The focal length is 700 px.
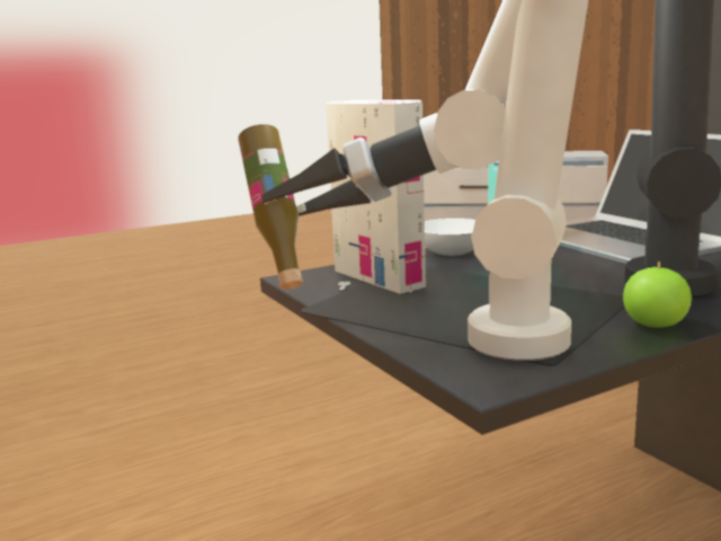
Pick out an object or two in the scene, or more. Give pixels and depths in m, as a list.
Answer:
- bottle (278, 211): 0.926 m
- box (386, 224): 1.090 m
- bowl (448, 241): 1.282 m

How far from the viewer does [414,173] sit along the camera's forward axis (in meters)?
0.893

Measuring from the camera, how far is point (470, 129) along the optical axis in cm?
83.9

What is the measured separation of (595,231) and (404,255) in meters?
0.528

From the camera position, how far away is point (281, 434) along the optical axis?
6.739ft

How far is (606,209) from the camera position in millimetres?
1545

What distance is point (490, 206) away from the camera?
2.593 ft

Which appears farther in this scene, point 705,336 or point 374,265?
point 374,265

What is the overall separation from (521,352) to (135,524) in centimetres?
122.5

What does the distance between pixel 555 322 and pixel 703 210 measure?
332 millimetres

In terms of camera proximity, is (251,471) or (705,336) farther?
(251,471)

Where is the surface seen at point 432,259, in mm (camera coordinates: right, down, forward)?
(135, -20, 1301)

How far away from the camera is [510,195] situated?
793 millimetres

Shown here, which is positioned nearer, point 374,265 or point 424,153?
point 424,153

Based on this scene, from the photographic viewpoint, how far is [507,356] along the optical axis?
818 millimetres

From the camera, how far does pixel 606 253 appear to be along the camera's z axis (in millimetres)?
1248

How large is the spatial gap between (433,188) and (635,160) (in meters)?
0.969

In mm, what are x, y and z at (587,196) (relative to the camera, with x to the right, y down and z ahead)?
(764, -248, 2319)
